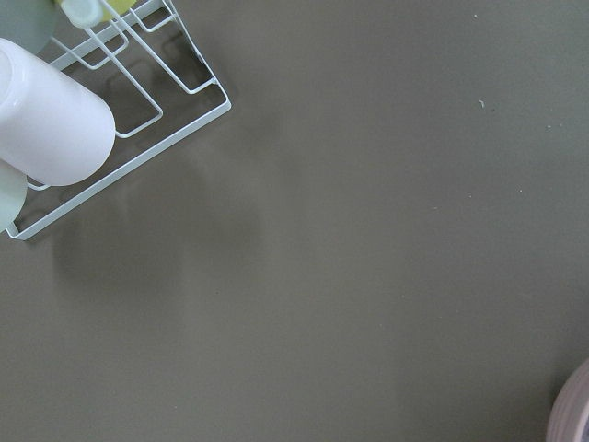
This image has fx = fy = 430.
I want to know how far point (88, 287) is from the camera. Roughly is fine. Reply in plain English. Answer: Measured from the camera, point (88, 287) is 15 in away.
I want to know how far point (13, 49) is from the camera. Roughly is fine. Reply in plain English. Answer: Measured from the camera, point (13, 49) is 9 in away.
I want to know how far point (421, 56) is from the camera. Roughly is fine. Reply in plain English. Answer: Measured from the camera, point (421, 56) is 15 in away.
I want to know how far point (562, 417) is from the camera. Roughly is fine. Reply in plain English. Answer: Measured from the camera, point (562, 417) is 11 in away.
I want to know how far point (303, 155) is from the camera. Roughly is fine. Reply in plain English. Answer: Measured from the camera, point (303, 155) is 15 in away.
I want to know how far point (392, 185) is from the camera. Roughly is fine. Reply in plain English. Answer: Measured from the camera, point (392, 185) is 15 in away.
